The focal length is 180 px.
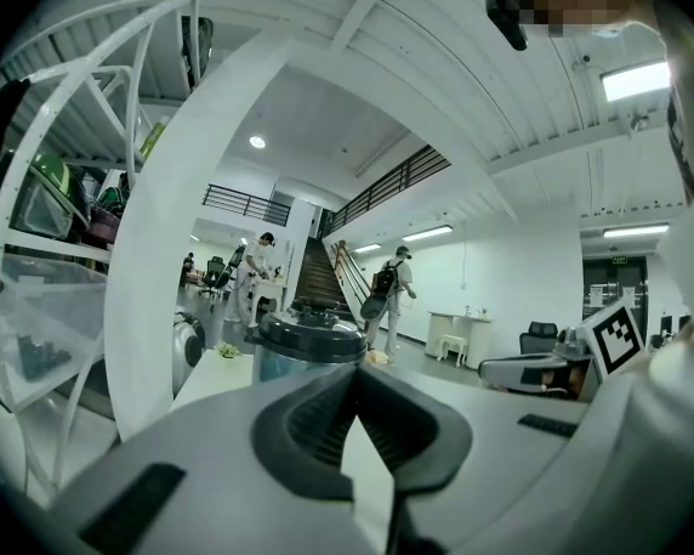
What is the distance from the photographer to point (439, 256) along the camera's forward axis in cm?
361.8

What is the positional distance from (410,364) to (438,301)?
1.664 meters

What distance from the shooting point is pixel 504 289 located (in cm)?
233.9

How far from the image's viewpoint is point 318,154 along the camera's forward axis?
6160 millimetres

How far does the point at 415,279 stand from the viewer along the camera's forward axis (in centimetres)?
412.3

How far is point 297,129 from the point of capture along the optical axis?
479.7 centimetres

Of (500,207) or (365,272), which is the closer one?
(500,207)

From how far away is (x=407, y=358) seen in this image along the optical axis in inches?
101.18

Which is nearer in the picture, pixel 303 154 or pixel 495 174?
pixel 495 174

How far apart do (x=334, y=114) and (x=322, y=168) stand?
7.537 feet

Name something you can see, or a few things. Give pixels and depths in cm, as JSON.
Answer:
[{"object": "cooker", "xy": [307, 340], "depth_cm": 30.8}]

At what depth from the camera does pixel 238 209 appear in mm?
5695

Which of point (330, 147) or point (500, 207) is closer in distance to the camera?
point (500, 207)

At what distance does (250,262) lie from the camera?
2602 millimetres

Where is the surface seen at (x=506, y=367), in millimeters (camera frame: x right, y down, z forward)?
(167, 95, 142)

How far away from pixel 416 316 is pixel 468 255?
1.704m

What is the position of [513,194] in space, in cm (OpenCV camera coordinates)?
(247.3, -123.2, 197.9)

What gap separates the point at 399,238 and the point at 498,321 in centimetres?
321.7
